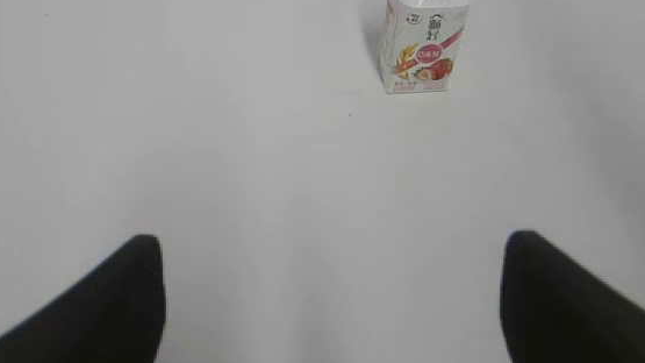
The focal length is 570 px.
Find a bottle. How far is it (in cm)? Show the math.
Position in the image: (422, 33)
Endpoints: (386, 13), (467, 21)
Span in pixels = √((467 - 386)² + (21 - 13)²) = 81 px
Actual span ≈ 6.0 cm
Depth = focal length × actual span / span in pixels = 570 × 6.0 / 81 = 42.2 cm
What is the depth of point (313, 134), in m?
0.449
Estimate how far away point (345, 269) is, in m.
0.373
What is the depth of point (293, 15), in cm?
54.8
